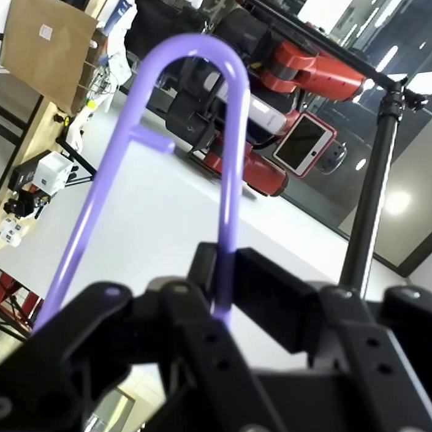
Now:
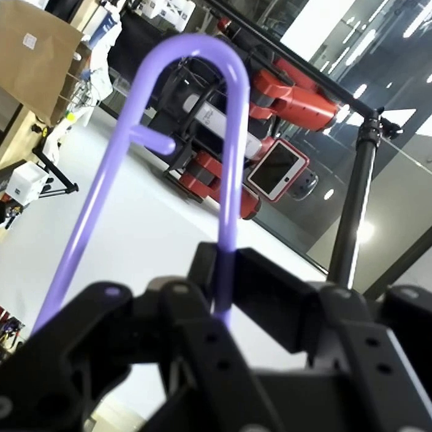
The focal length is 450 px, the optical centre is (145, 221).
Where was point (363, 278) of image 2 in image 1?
[400, 248]
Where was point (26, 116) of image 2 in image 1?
[47, 107]
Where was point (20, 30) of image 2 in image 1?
[36, 22]
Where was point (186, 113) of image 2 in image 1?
[207, 91]
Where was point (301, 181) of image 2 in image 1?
[329, 154]
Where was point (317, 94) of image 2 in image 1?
[341, 63]
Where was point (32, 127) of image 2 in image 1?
[54, 117]
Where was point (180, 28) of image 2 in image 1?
[196, 4]
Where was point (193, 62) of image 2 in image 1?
hidden
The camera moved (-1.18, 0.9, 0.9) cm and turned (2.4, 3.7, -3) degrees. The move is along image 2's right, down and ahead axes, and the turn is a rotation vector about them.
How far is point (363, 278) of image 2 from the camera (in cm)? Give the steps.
Same point in image 1: (400, 248)
Lens distortion: small
Without the rotation = (400, 248) rotated by (-2.4, -3.7, 3) degrees = (362, 278)
Disparity in x = 362 − 363 = -1 px, too small to triangulate
Depth ≈ 297.6 cm
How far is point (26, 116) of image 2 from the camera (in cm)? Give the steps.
Same point in image 1: (47, 107)
Lens distortion: small
Without the rotation = (47, 107) rotated by (-2.4, -3.7, 3) degrees = (23, 119)
Disparity in x = 23 − 26 = -3 px, too small to triangulate
Depth ≈ 161.1 cm
